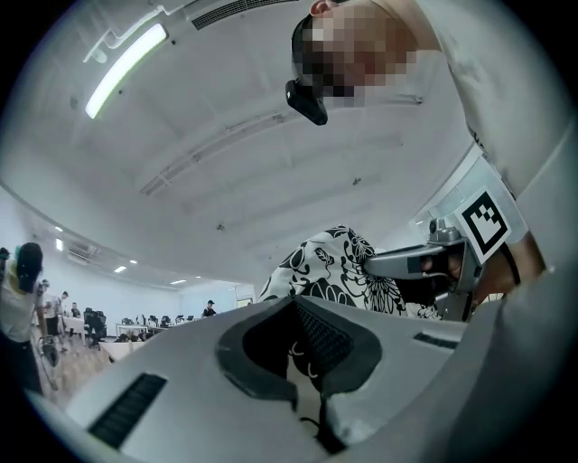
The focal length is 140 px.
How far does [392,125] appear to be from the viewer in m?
2.087

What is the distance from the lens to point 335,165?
2.965m

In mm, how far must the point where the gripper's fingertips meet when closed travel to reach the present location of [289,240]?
5731

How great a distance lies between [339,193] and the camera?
3915 mm

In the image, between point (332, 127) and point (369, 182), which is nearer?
point (332, 127)

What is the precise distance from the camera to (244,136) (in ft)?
5.908

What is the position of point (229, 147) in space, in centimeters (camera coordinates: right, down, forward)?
(-100.3, -137.0, 192.6)

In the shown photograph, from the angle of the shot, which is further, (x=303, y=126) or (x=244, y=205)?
(x=244, y=205)

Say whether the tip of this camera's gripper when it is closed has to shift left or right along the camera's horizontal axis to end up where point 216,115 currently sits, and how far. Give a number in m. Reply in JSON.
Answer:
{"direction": "left", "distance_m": 1.031}

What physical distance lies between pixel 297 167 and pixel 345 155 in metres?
1.140

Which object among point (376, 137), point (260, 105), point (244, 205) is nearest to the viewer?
point (260, 105)

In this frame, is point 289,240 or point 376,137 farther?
point 289,240

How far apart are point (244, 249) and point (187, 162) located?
413.3 cm

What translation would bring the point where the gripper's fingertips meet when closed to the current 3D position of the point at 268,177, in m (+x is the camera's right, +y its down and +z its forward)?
(-0.505, -1.247, 2.784)

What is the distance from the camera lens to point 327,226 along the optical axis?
558.8 centimetres

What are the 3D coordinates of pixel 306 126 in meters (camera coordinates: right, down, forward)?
(0.268, -1.821, 2.014)

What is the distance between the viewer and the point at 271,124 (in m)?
1.758

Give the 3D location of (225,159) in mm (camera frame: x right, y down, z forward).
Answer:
(-1212, -1325, 2210)

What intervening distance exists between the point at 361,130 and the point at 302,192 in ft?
6.627

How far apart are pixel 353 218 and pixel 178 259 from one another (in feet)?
20.142

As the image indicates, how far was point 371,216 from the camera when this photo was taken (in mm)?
5643

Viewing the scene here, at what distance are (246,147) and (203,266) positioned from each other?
10.442 ft

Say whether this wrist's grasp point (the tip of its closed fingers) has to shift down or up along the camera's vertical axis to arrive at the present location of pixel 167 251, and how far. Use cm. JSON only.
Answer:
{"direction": "down", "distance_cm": 38.8}

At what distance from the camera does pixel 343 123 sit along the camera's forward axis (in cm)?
204.1

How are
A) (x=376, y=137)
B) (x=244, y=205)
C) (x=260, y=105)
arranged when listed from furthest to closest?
(x=244, y=205) → (x=376, y=137) → (x=260, y=105)

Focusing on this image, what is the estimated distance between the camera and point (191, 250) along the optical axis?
3.015 meters

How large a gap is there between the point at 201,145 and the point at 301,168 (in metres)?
1.998
